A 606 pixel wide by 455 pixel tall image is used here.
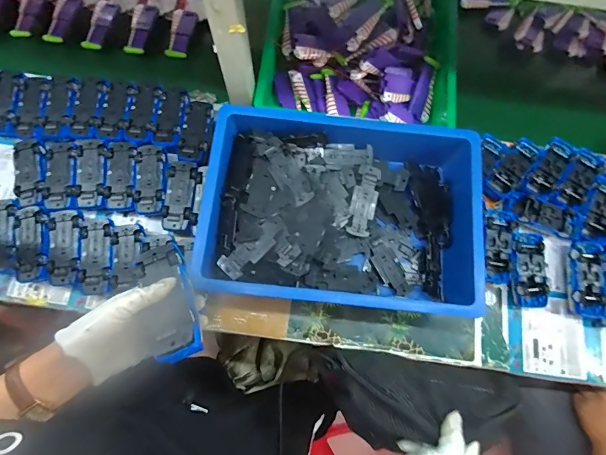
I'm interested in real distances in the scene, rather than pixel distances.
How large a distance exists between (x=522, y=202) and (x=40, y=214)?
881 millimetres

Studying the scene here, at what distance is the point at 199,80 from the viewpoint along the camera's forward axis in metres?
0.736

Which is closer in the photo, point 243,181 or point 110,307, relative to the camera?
point 110,307

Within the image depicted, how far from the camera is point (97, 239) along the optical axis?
2.016ft

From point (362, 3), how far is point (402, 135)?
0.302m

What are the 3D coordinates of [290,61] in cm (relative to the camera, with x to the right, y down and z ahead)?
(-2.5, -33.9, 72.2)

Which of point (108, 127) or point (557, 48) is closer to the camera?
point (108, 127)

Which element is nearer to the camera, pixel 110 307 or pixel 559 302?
pixel 110 307

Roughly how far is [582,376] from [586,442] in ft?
0.698

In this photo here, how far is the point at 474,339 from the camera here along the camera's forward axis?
2.054 feet

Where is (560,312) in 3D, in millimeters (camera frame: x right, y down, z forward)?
(464, 152, 636)

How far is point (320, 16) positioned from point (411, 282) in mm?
553

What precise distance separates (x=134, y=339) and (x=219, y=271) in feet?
0.700

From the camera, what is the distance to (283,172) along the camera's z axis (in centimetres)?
61.5

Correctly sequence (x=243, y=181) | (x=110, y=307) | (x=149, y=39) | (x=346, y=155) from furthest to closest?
(x=149, y=39) → (x=346, y=155) → (x=243, y=181) → (x=110, y=307)

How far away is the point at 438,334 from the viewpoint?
62.9cm

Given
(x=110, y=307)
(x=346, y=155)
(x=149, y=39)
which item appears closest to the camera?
(x=110, y=307)

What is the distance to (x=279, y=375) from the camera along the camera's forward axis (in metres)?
0.948

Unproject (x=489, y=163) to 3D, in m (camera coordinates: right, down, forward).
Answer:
(0.347, -0.119, 0.655)

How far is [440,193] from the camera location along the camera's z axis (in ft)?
2.198

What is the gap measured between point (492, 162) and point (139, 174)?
665 millimetres

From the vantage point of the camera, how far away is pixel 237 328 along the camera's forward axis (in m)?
0.616

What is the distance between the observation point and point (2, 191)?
2.251 ft
